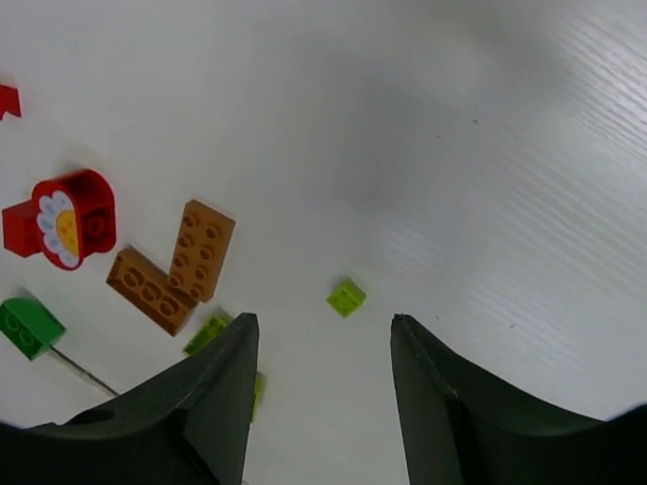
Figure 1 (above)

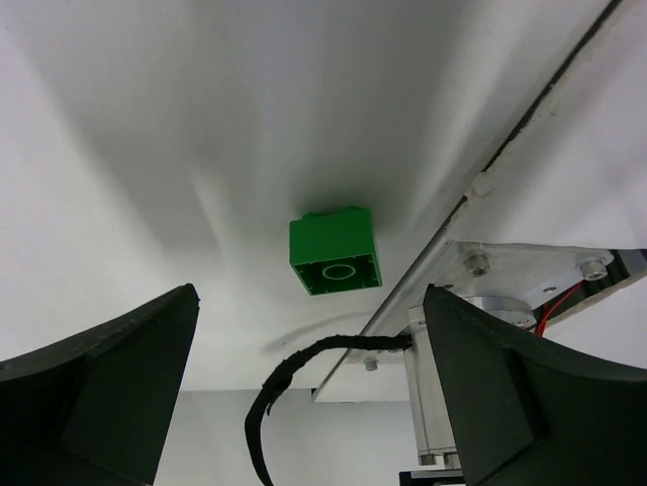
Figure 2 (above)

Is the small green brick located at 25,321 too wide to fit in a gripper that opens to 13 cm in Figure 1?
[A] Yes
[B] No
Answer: [B]
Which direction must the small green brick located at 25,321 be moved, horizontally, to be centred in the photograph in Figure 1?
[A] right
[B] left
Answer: [A]
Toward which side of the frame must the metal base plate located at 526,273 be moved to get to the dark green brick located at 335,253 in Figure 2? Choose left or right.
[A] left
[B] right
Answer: [A]
